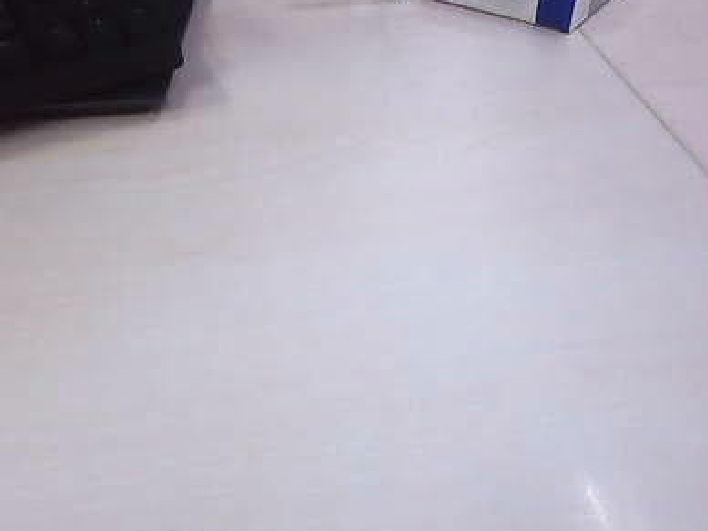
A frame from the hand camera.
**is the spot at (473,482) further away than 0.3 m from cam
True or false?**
false

